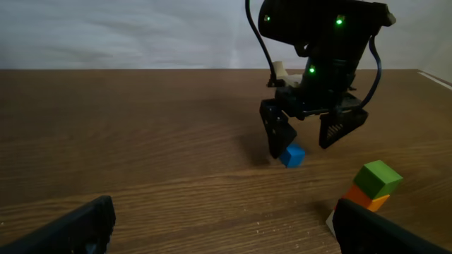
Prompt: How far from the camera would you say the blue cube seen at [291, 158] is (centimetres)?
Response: 35.5 cm

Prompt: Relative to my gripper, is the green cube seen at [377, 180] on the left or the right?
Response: Right

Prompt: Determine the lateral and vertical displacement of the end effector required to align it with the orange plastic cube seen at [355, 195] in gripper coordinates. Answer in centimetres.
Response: 14.3 cm right, then 10.7 cm down

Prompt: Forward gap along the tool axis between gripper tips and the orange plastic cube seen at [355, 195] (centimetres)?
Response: 13.3 cm

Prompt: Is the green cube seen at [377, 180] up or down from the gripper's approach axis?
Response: Down

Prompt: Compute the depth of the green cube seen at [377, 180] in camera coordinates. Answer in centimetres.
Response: 22.8 cm

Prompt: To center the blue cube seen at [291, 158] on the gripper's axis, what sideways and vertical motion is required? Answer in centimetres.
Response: 9.4 cm right, then 12.7 cm down

